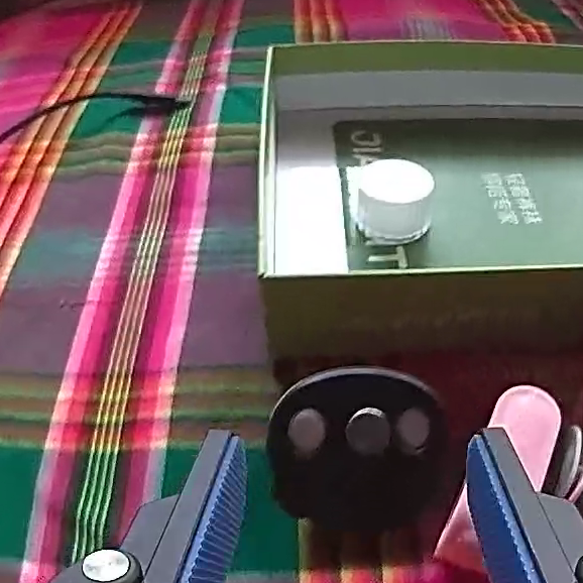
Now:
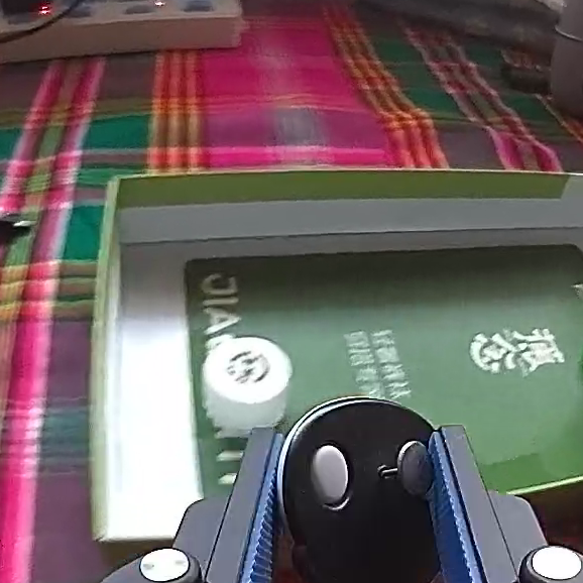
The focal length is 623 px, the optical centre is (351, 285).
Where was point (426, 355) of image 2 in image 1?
[555, 194]
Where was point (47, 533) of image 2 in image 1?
[201, 323]
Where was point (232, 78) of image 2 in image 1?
[365, 0]
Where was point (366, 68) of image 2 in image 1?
out of view
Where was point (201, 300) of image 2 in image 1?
[349, 148]
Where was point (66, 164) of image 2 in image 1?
[218, 59]
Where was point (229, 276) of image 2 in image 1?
[373, 132]
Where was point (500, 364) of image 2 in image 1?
out of view
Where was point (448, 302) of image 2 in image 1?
[573, 157]
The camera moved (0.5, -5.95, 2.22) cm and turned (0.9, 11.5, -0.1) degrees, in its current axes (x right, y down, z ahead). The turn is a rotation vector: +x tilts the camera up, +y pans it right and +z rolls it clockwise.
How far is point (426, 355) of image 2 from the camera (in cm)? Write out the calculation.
Match in image 1: (555, 194)
Lens distortion: too large to triangulate
Estimated depth ≈ 23.2 cm
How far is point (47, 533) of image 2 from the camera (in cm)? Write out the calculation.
Match in image 1: (201, 323)
Lens distortion: too large to triangulate
Estimated depth ≈ 16.1 cm
